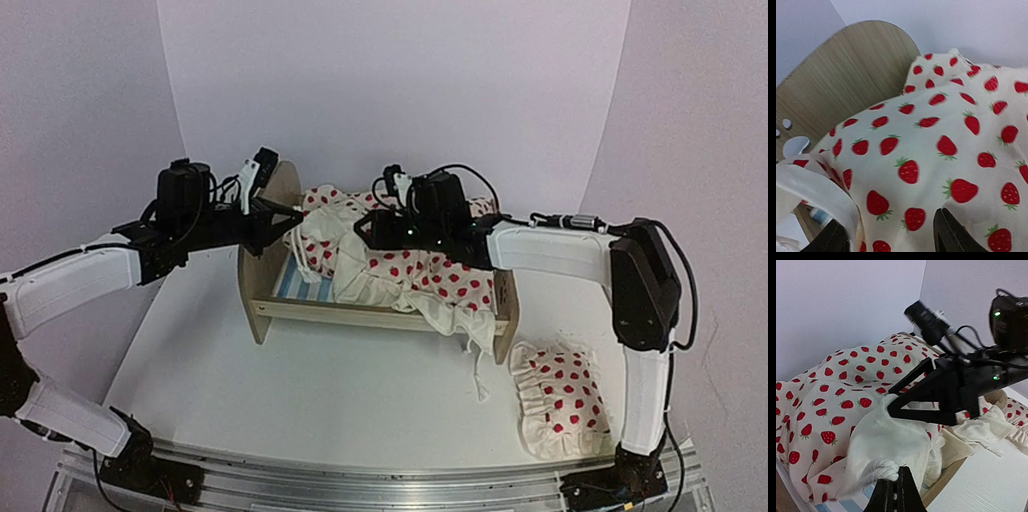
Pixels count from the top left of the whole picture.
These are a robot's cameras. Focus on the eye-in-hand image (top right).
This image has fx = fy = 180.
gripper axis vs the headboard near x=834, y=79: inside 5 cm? no
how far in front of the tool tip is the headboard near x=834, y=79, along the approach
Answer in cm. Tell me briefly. Roughly 19.0 cm.
